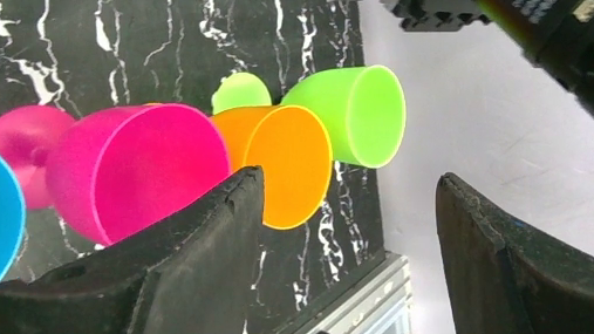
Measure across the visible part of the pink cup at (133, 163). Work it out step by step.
Actual size ≈ 9.1 cm
Edges: (54, 203), (212, 124)
Size in the image = √((212 − 54)² + (203 − 124)²) = 177 px
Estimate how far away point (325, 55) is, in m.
0.614
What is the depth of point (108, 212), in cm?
30.7
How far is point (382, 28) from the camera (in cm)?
67.0
